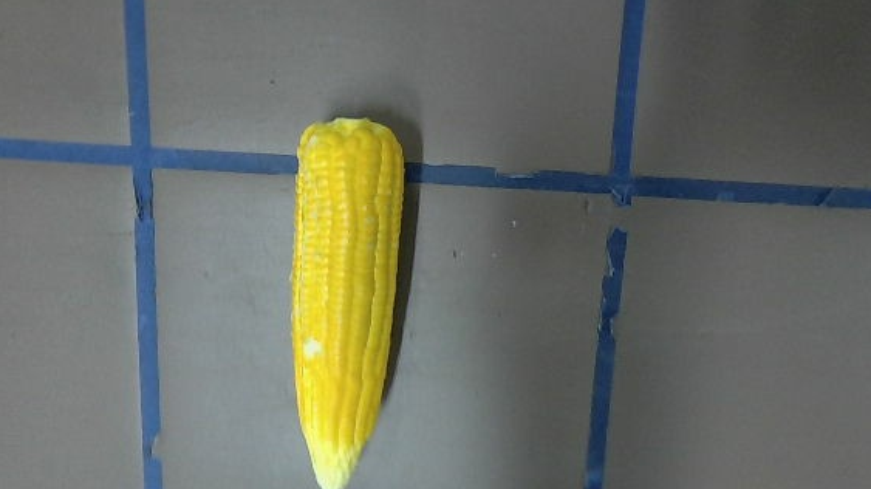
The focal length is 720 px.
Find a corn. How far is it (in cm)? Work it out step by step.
Location: (350, 158)
Edges: (293, 305), (392, 310)
Size in the image = sqrt((392 - 293)^2 + (310 - 305)^2) = 99 px
Actual size: about 4.5 cm
Depth = focal length * actual size / size in the image = 720 * 4.5 / 99 = 32.7 cm
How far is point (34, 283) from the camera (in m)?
0.351
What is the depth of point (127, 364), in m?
0.359
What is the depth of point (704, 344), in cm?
35.5
